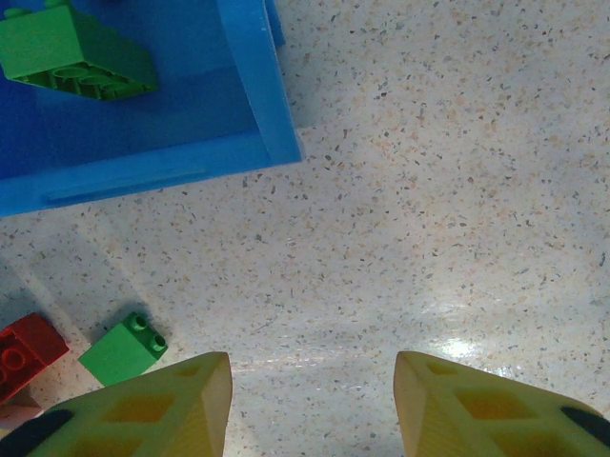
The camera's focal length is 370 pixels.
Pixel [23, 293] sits 23 cm from the camera.
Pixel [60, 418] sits 6 cm from the camera.
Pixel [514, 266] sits 21 cm from the camera.
